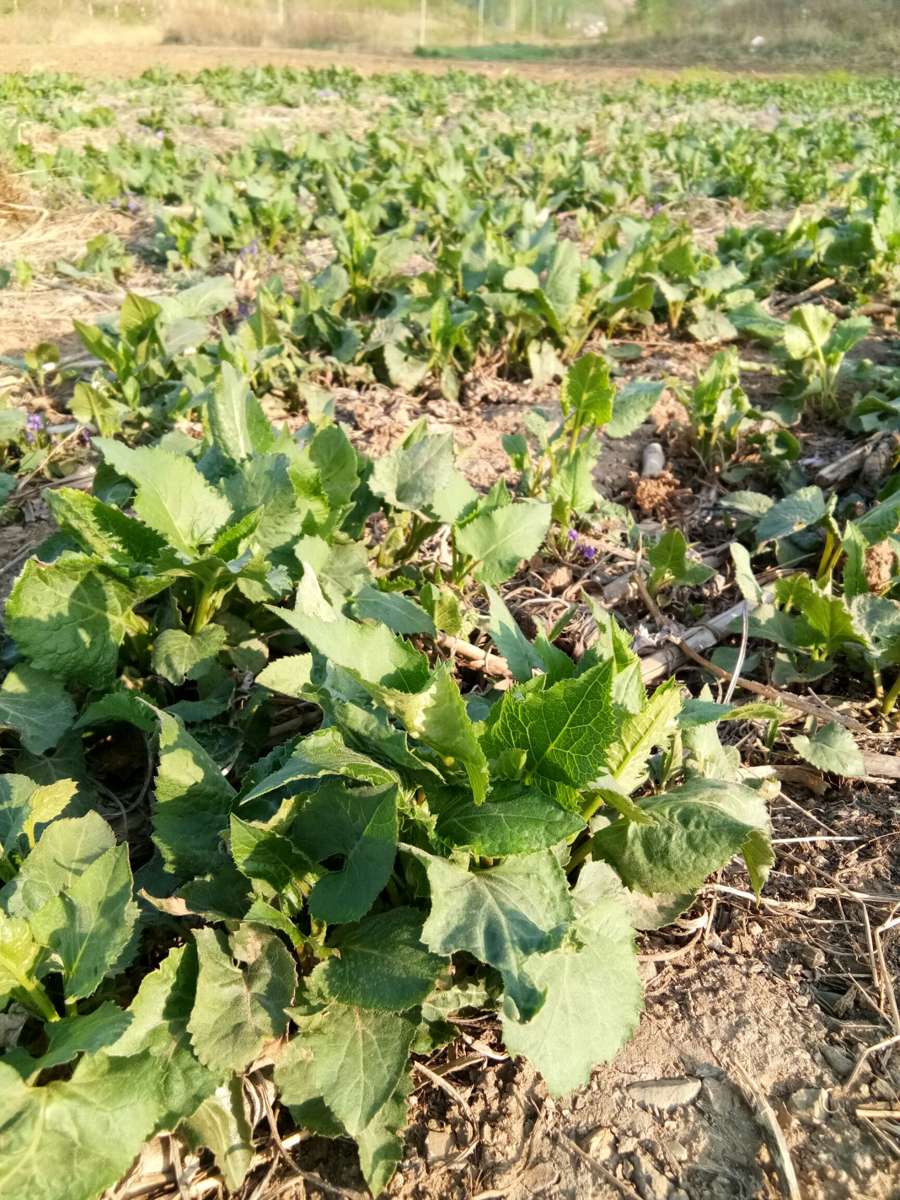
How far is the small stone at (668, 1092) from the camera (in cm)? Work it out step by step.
Edge pixels: (626, 1093), (701, 1085)
True span: about 3.9 cm
Apparent span = sqrt((701 - 626)^2 + (1093 - 1085)^2) = 75 px
Focal length: about 920 px
Depth = focal length * true span / apparent span = 920 * 3.9 / 75 = 47.8 cm
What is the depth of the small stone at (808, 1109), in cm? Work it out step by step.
Edge pixels: (787, 1106), (828, 1106)
True span: about 2.1 cm
Apparent span = 828 - 787 = 41 px
Depth = focal length * true span / apparent span = 920 * 2.1 / 41 = 47.1 cm
